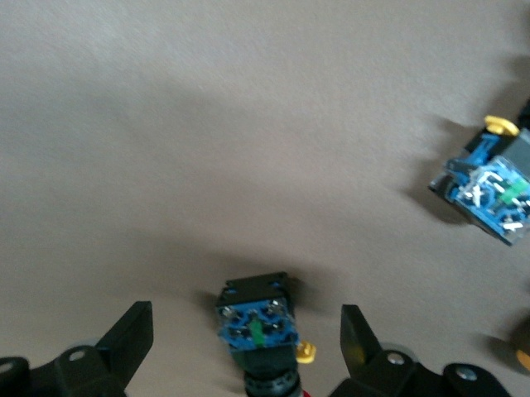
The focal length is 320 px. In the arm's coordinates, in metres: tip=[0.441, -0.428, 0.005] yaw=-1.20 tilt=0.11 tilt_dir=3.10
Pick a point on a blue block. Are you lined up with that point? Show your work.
Blue block: at (255, 322)
Going straight down, the gripper lands at: (247, 323)
Error right in the picture ≈ 0.007 m
Error up in the picture ≈ 0.011 m
Picture right, in the arm's axes = (cos(yaw), sin(yaw)) = (cos(-1.20), sin(-1.20)) = (0.362, -0.932)
Picture up, in the arm's axes = (-sin(yaw), cos(yaw)) = (0.932, 0.362)
Move = error right * picture right + error up * picture up = 0.007 * (0.362, -0.932) + 0.011 * (0.932, 0.362) = (0.013, -0.003) m
Goal = tip + move = (0.441, -0.428) + (0.013, -0.003) = (0.454, -0.431) m
Length of the move = sqrt(0.013^2 + (-0.003)^2) = 0.013 m
Lined up (within 0.02 m)? 0.013 < 0.02, so yes
